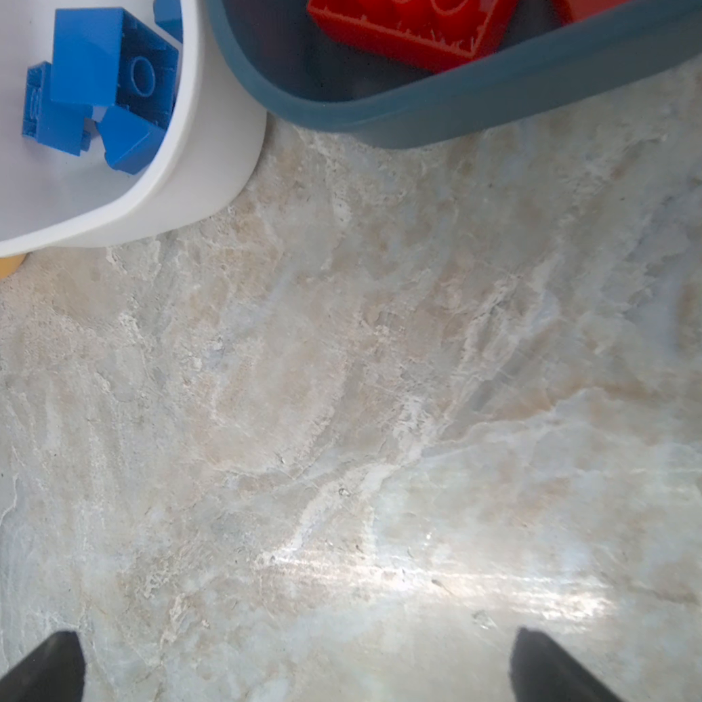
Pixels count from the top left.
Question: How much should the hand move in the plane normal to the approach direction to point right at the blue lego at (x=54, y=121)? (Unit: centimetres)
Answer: 11.0 cm to the left; 9.9 cm up

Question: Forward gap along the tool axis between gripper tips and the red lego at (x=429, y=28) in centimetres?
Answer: 12.7 cm

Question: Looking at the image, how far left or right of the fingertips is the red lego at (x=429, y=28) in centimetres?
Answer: 4.7 cm to the right

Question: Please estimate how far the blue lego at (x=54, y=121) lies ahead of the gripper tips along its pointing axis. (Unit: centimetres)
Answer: 18.3 cm

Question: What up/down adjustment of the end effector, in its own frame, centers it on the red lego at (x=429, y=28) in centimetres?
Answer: 12.2 cm up

